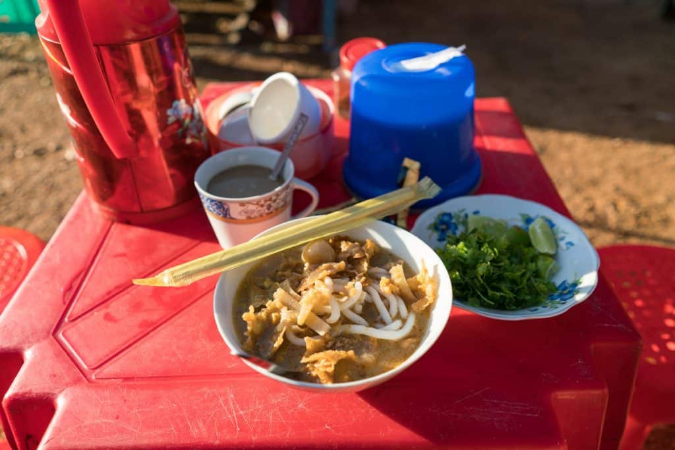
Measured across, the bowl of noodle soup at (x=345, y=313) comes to 160 mm.
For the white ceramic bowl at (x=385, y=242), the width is 160 mm.
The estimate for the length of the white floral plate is 145 mm.
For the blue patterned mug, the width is 90 mm.
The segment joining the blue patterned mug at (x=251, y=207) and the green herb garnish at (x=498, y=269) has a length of 189 mm.
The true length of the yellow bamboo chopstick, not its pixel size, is 226 mm.
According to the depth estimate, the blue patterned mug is 636 mm from the camera.
